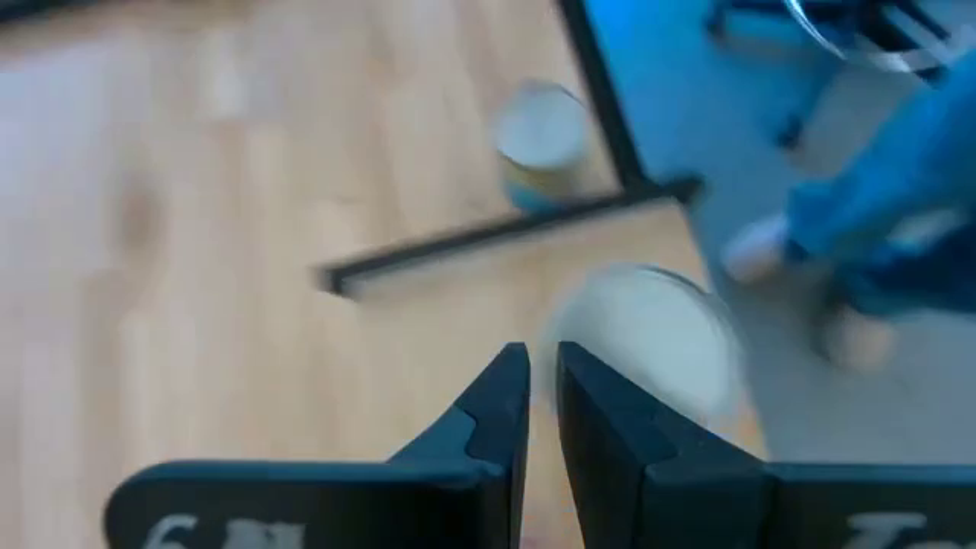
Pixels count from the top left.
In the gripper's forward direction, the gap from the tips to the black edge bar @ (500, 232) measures 14.9 centimetres.
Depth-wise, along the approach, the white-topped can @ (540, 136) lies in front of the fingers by 26.9 centimetres.
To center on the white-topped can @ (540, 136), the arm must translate right.
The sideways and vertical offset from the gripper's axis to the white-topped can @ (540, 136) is 2.3 centimetres to the right and 3.1 centimetres up.
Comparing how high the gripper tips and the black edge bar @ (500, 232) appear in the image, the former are lower.
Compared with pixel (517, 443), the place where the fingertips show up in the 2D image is higher.
